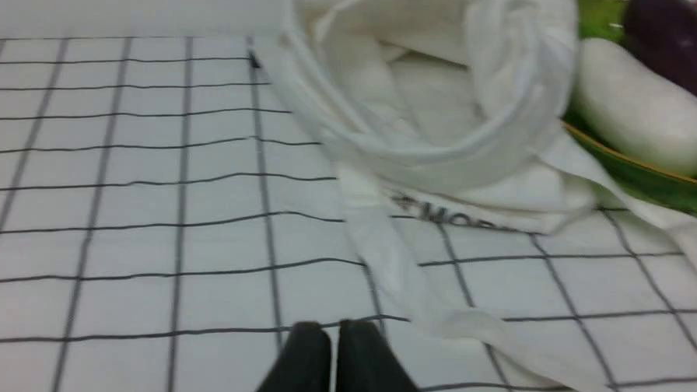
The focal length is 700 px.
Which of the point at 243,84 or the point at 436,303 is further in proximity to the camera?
the point at 243,84

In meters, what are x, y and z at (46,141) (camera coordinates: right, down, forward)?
(-0.187, -0.034, 0.430)

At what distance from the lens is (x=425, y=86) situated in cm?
50.7

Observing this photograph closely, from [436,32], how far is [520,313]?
0.229 m

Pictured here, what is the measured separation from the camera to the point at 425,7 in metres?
0.465

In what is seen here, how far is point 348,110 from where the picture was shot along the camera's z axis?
0.394 m

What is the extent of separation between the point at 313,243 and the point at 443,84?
0.196 m

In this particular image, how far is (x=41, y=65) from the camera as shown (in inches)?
19.89

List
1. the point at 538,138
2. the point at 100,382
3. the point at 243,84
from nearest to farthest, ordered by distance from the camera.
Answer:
the point at 100,382 < the point at 538,138 < the point at 243,84

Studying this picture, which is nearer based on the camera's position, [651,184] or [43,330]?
[43,330]

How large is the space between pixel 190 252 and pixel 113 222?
0.049m

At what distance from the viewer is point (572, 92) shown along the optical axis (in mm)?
442

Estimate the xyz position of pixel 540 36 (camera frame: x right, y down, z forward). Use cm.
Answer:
(10.7, -8.9, 39.9)

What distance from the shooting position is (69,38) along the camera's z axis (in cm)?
54.4

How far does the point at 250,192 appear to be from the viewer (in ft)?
1.311

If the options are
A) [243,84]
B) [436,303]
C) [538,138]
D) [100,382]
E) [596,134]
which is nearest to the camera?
[100,382]

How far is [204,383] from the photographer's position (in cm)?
29.5

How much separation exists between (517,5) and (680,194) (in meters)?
0.139

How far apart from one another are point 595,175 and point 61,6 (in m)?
0.403

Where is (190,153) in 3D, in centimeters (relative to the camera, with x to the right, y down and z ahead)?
(-9.7, -2.6, 42.8)

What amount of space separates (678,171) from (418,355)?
0.620 ft

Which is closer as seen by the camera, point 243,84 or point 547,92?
point 547,92

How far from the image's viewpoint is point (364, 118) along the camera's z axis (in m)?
0.396
